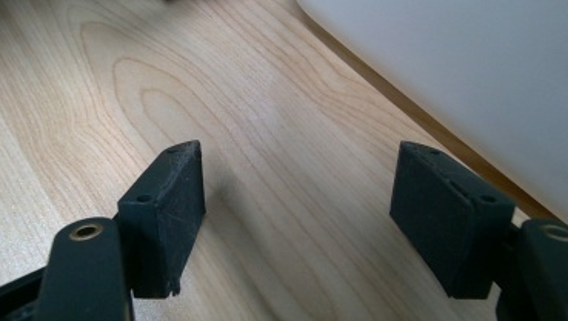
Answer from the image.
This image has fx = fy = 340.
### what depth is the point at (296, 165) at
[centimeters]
11.4 cm

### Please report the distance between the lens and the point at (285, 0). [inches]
6.1 in

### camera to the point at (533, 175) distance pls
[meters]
0.094 m

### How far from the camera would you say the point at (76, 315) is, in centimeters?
4.2 cm

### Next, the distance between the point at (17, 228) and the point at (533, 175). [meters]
0.152 m

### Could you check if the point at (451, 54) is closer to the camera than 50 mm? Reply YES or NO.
NO

